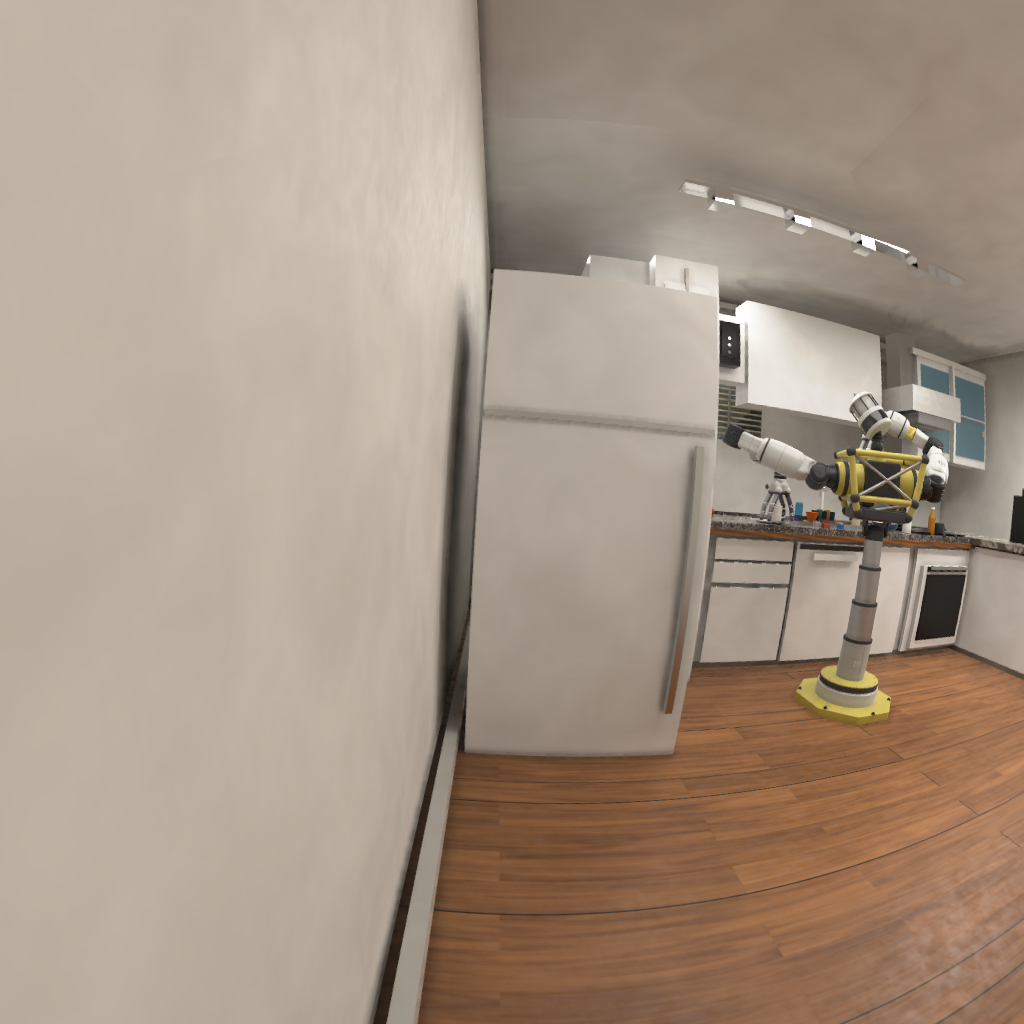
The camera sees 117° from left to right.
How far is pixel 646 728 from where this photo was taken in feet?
6.025

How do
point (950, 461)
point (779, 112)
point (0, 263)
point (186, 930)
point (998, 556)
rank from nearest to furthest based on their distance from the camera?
point (0, 263) < point (186, 930) < point (779, 112) < point (998, 556) < point (950, 461)

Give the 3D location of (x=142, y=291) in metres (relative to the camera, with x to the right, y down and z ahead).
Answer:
(-0.197, -0.117, 0.198)

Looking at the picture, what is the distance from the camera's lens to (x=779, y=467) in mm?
2345

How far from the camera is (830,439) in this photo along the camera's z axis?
3.953m

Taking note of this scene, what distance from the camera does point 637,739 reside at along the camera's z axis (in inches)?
72.42

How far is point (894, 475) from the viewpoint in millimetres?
1982

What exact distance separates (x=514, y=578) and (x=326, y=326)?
137.5cm

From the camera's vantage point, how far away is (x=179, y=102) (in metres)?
0.171

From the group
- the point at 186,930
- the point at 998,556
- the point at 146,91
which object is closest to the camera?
the point at 146,91

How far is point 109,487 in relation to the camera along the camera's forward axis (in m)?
0.197

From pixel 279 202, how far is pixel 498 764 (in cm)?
188.6

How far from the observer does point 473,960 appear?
83.0cm

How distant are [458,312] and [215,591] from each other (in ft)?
5.351

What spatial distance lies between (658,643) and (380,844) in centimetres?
128.7

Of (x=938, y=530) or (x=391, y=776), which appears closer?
(x=391, y=776)

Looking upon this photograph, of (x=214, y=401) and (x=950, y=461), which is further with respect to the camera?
(x=950, y=461)

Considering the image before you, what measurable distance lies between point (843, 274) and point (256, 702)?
12.782 feet

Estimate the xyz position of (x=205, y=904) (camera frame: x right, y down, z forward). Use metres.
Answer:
(-0.224, 0.287, 0.238)

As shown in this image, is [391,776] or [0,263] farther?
[391,776]

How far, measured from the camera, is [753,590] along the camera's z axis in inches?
108.76

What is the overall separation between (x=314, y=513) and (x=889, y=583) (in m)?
3.680

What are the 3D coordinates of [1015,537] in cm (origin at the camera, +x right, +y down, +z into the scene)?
(392.4, 19.9, 249.6)
